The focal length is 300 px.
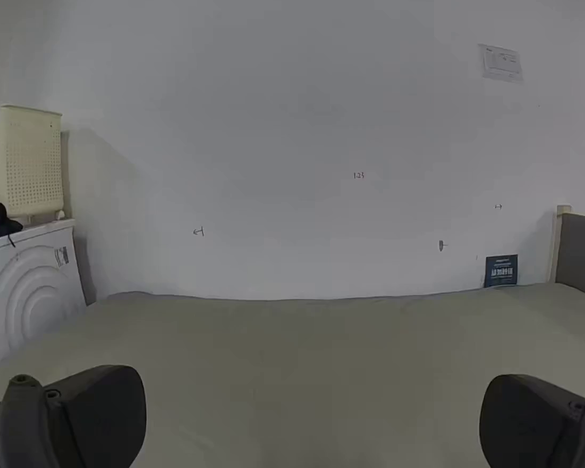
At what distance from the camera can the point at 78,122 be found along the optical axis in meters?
1.161

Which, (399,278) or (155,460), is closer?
(155,460)

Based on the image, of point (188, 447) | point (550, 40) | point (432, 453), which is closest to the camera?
point (432, 453)

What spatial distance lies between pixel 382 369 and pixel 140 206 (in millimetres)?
1118

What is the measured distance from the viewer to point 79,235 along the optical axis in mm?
1250

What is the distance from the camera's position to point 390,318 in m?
0.900

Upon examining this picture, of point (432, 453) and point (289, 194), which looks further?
point (289, 194)

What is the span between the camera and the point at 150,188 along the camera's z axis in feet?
3.866

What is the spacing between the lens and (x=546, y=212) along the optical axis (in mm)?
1035

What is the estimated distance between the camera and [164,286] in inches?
48.86

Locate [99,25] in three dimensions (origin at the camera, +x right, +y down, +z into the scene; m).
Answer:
(-0.989, -1.031, 1.070)

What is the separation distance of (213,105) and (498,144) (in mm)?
1177

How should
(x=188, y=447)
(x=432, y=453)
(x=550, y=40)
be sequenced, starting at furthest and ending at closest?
(x=550, y=40), (x=188, y=447), (x=432, y=453)

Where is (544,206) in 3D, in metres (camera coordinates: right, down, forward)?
(1.126, -0.123, 1.033)

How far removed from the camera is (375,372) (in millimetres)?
627

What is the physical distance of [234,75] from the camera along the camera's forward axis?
1073 mm

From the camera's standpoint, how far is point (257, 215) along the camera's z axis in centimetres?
115.5

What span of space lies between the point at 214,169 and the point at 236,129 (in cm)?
17.6

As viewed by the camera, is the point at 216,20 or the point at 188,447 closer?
the point at 188,447

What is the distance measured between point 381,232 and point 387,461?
2.814 ft

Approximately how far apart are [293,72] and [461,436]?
1.216m

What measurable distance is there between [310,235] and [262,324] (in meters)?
0.397

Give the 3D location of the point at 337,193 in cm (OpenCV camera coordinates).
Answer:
(16.9, -15.4, 111.4)
